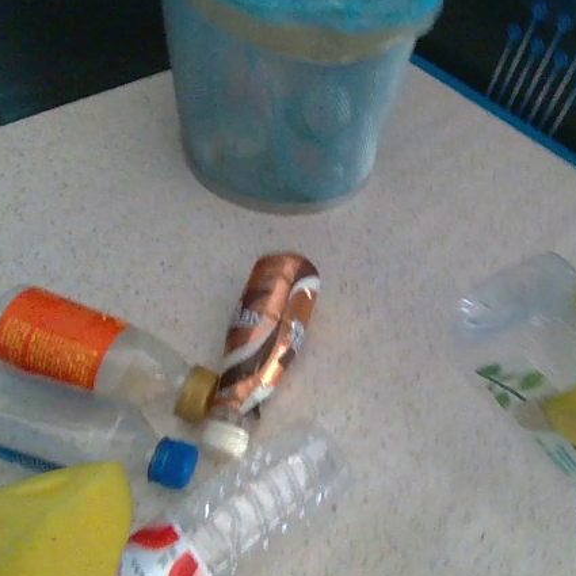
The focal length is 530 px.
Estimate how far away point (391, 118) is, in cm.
68.2
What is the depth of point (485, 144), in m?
0.68
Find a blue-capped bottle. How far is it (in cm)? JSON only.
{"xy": [49, 428], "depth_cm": 32.5}
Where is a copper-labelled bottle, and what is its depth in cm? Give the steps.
Location: (269, 330)
Opposite edges: (215, 454), (299, 254)
Span in pixels = sqrt((299 - 215)^2 + (454 - 254)^2) = 217 px
Real span ≈ 16.5 cm
Distance from the camera = focal length * real span / span in pixels = 530 * 16.5 / 217 = 40.3 cm
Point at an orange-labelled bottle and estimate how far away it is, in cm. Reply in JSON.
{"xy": [63, 338], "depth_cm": 35.4}
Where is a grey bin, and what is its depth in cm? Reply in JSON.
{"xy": [286, 90], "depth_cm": 42.0}
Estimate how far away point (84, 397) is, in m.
0.34
